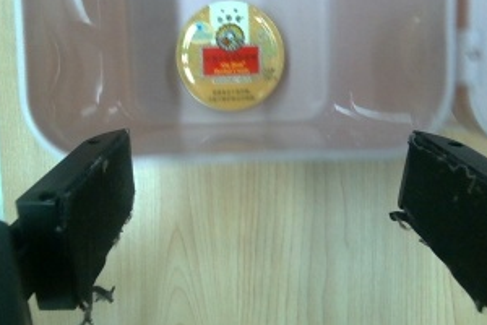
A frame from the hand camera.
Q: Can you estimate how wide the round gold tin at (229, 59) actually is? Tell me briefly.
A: Maybe 72 mm.
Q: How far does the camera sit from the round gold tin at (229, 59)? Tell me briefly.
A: 241 mm.
